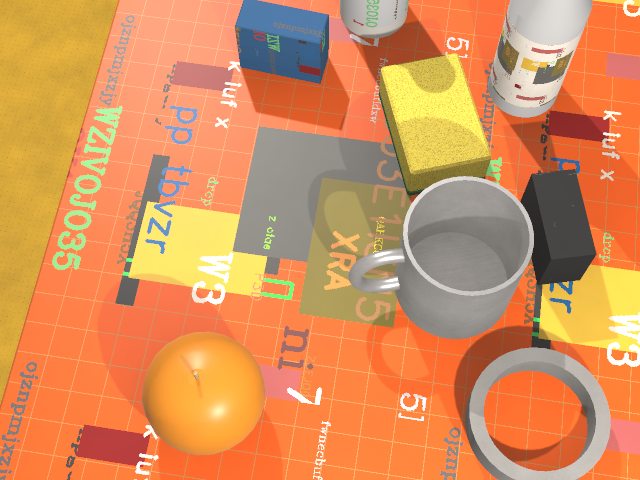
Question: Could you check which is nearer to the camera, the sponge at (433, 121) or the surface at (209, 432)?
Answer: the surface at (209, 432)

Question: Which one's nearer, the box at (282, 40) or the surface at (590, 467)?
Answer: the surface at (590, 467)

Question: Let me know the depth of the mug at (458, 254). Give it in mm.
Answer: 748 mm

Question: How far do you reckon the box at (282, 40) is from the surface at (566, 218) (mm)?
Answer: 254 mm

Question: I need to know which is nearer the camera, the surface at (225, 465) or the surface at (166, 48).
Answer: the surface at (225, 465)

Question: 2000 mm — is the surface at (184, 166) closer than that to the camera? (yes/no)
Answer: yes

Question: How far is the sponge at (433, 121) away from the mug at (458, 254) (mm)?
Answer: 102 mm

